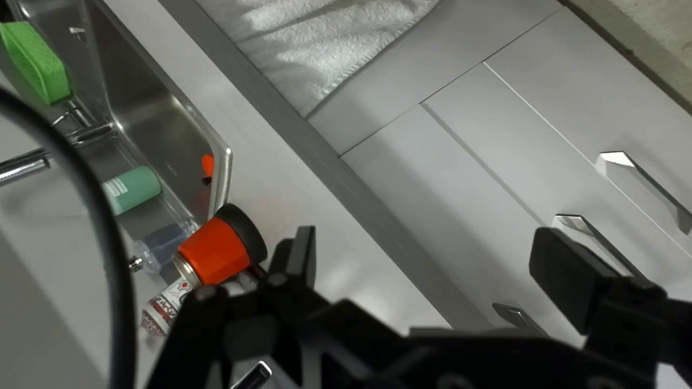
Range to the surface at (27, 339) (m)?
0.871 m, roughly.
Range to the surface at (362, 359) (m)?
0.082 m, roughly.
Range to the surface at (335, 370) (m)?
0.102 m, roughly.
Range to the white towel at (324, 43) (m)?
0.672 m, roughly.
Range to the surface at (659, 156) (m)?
0.640 m, roughly.
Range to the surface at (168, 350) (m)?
0.090 m, roughly.
